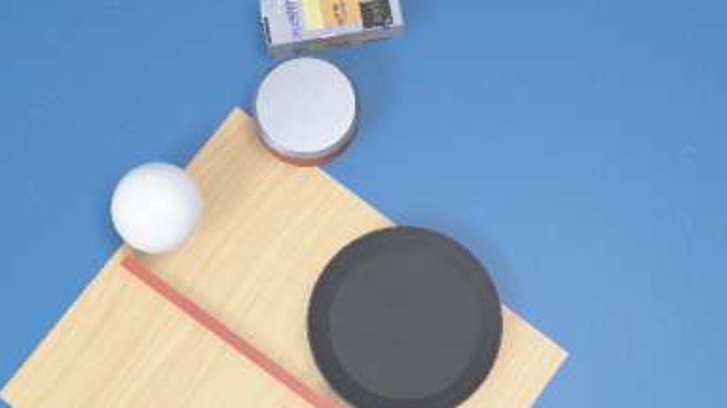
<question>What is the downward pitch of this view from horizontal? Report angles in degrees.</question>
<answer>77</answer>
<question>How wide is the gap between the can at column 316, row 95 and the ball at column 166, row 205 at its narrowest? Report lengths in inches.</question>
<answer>2.4</answer>
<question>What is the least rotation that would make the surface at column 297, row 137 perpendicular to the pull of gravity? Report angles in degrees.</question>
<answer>0</answer>
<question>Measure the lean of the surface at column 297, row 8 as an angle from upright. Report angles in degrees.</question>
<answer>90</answer>
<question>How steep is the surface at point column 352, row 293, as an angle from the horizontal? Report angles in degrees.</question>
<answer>0</answer>
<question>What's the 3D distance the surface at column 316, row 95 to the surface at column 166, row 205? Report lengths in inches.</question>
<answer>5.8</answer>
